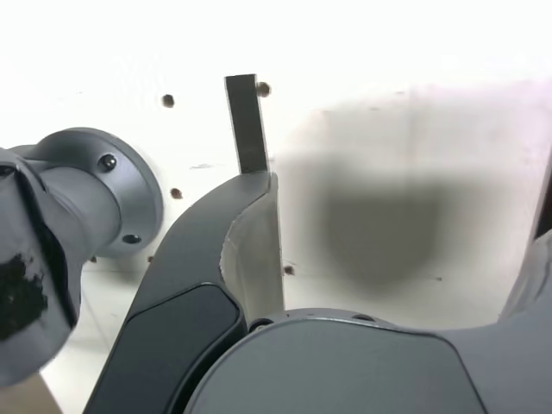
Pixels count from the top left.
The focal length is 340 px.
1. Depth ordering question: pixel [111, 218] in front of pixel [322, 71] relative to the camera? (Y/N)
N
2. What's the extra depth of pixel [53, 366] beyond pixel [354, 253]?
13 centimeters
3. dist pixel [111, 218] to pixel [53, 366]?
27 centimeters
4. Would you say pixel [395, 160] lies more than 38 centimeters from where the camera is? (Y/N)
N
